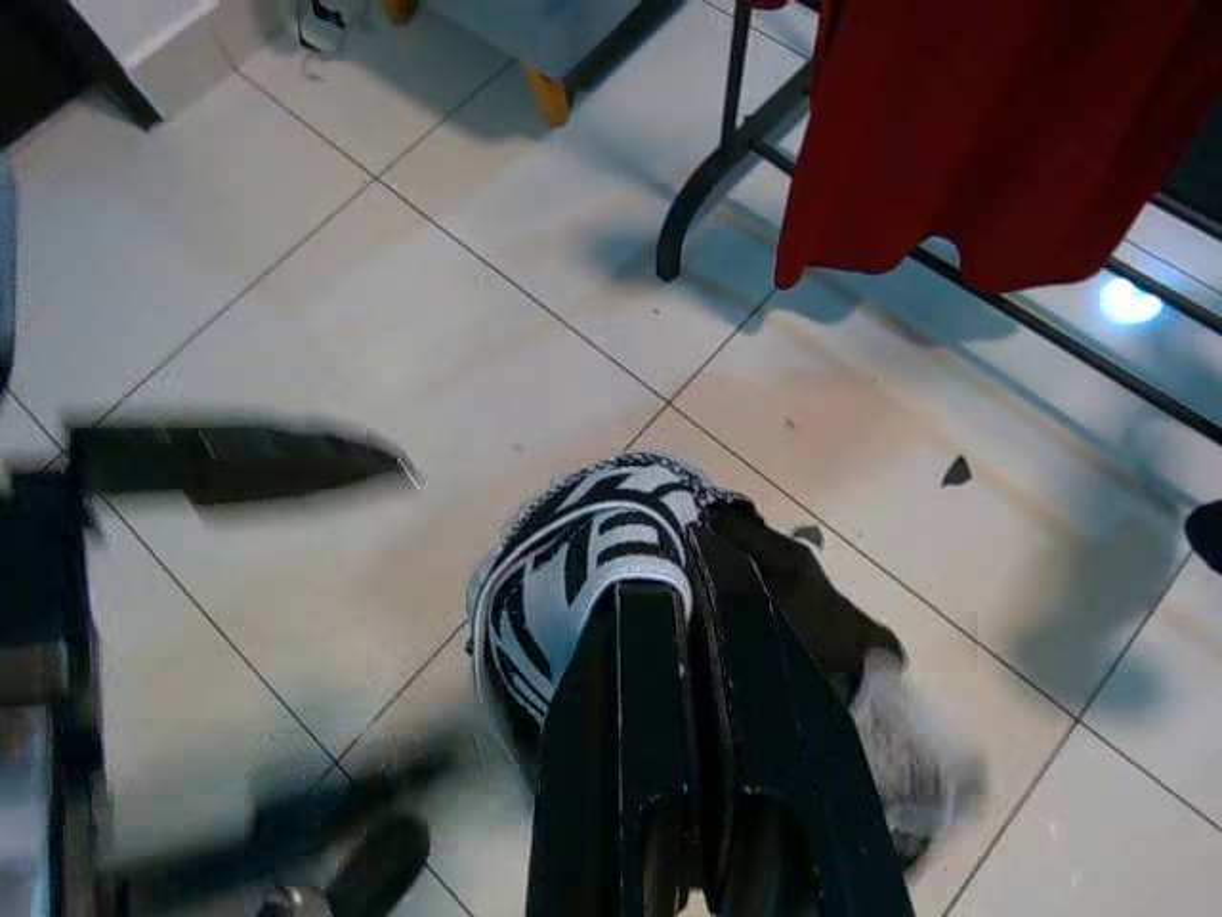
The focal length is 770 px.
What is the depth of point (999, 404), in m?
0.862
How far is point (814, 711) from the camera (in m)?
0.073
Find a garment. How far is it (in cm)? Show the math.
Location: (1012, 128)
Endpoints: (802, 145), (1186, 145)
Apparent size = 1186 - 802 = 384 px
Real size ≈ 27.2 cm
Depth = focal length · real size / apparent size = 770 · 27.2 / 384 = 54.5 cm
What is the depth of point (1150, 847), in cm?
69.2
